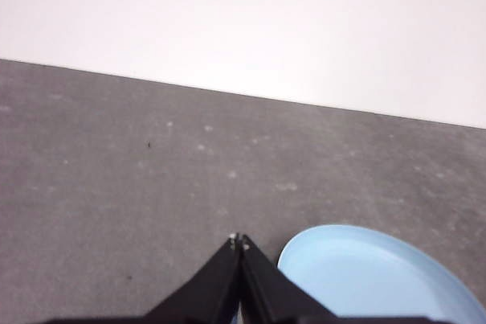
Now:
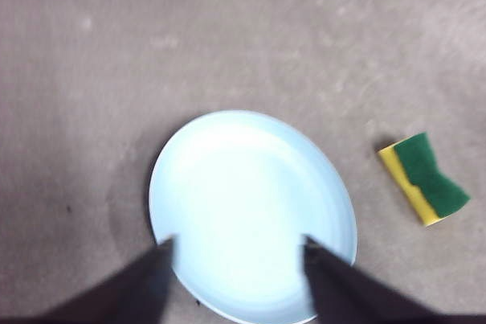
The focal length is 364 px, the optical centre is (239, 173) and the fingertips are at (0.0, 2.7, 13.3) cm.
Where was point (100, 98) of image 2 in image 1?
[239, 216]
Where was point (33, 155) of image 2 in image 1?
[190, 245]
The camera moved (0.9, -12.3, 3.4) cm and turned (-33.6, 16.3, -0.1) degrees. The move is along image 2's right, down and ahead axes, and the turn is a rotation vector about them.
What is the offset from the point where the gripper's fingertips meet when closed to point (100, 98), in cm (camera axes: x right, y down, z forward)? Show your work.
In image 1: (239, 216)
Lens distortion: small
Corrected for the turn = (239, 216) rotated by (33.6, -16.3, 0.1) degrees = (123, -17)
Disparity in y = -17 − 98 = -115 px
Pixels from centre = -17 − 173 = -190 px
Depth = (focal length × move down − pixels from centre × move ahead) ÷ disparity = (364 × (-12.3) − (-190) × 3.4) ÷ (-115) = (-4477.2 − (-646)) ÷ (-115) = -3831.2 ÷ (-115) = 33.3 cm
Right of the camera = (x − centre x) × depth ÷ focal length = (100 − 239) × 33.3 ÷ 364 = -12.7 cm
Down from the camera = (y − centre y) × depth ÷ focal length = (98 − 173) × 33.3 ÷ 364 = -6.9 cm
From the fingertips = (right, down, depth) − fingertips = (-12.7, -6.9, 33.3) − (0.0, 2.7, 13.3) = (-12.7, -9.6, 20.0) cm
Between the fingers? no
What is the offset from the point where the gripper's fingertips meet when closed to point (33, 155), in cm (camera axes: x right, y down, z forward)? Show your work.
In image 1: (190, 245)
Lens distortion: small
Corrected for the turn = (190, 245) rotated by (33.6, -16.3, 0.1) degrees = (67, 18)
Disparity in y = 18 − 155 = -137 px
Pixels from centre = 18 − 173 = -155 px
Depth = (focal length × move down − pixels from centre × move ahead) ÷ disparity = (364 × (-12.3) − (-155) × 3.4) ÷ (-137) = (-4477.2 − (-527)) ÷ (-137) = -3950.2 ÷ (-137) = 28.8 cm
Right of the camera = (x − centre x) × depth ÷ focal length = (33 − 239) × 28.8 ÷ 364 = -16.3 cm
Down from the camera = (y − centre y) × depth ÷ focal length = (155 − 173) × 28.8 ÷ 364 = -1.4 cm
From the fingertips = (right, down, depth) − fingertips = (-16.3, -1.4, 28.8) − (0.0, 2.7, 13.3) = (-16.3, -4.1, 15.5) cm
Between the fingers? no
